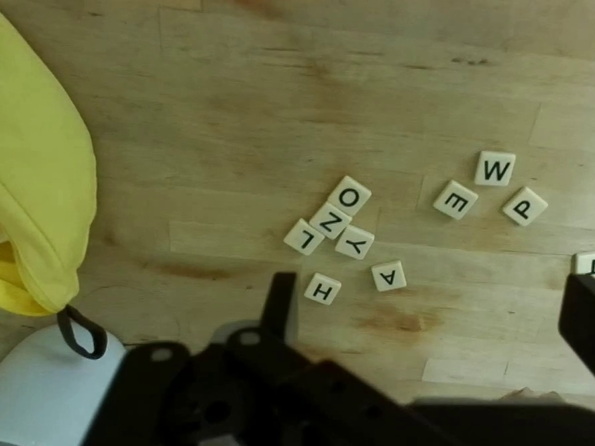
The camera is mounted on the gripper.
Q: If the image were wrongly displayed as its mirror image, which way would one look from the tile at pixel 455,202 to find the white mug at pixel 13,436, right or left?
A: right
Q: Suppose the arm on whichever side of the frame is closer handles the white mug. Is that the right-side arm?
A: no
